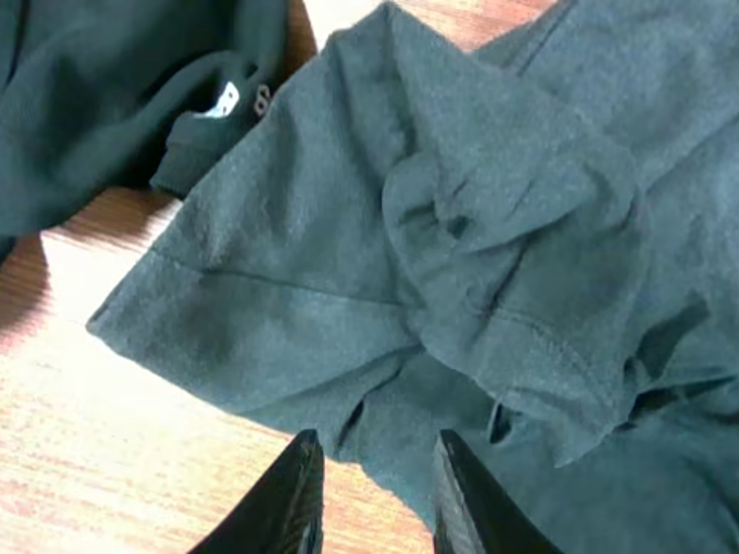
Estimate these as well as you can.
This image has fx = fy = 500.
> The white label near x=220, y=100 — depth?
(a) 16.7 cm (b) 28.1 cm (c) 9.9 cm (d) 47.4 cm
a
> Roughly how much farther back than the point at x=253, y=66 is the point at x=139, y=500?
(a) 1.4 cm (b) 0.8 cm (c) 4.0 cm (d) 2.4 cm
c
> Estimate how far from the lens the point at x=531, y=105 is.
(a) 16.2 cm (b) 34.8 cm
a
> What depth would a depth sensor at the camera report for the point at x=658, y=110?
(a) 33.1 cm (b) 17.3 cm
b
